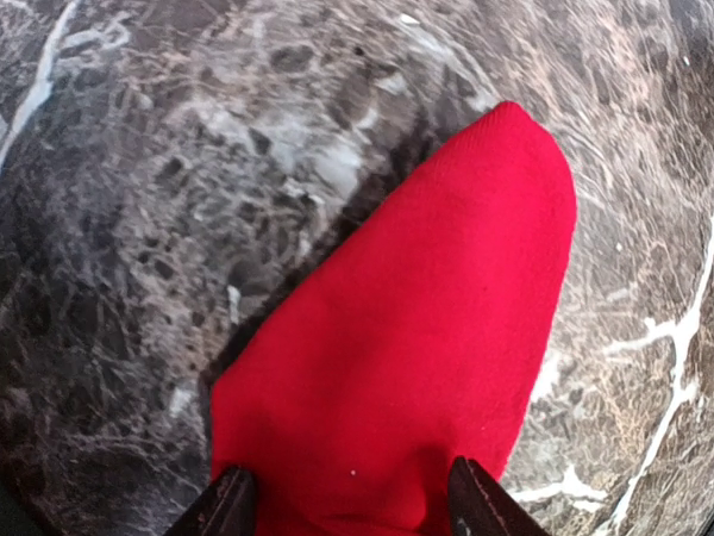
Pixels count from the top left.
depth from camera for the point at [399, 225]
In centimeters, please. Return JSON. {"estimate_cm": 8.7}
Can you measure the point at [620, 367] to the point at [125, 122]? In centimeters, please. Return JSON. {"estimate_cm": 15.6}
Please report the distance between the lens and the point at [110, 2]. In centimeters, please. Return JSON. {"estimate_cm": 7.8}
Is the point at [125, 122] nearer the camera than the point at [525, 440], or is it the reverse? Return JSON. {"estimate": "point at [125, 122]"}
What margin of depth does the point at [620, 367] have over the point at [85, 272]? In centimeters, please. Return JSON. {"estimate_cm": 2.4}
